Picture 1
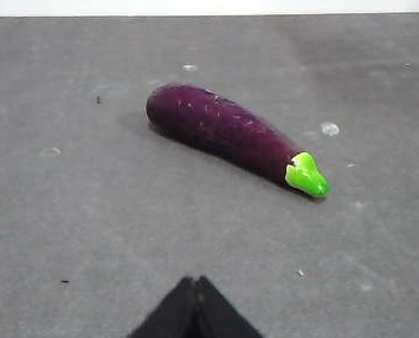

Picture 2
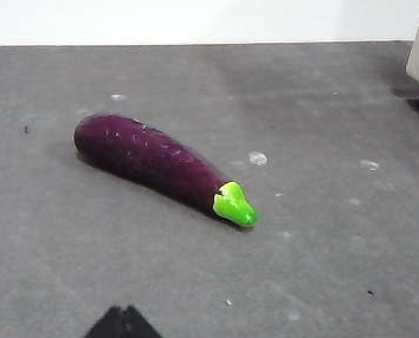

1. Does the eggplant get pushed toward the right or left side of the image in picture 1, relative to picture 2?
right
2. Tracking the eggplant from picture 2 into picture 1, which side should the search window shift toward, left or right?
right
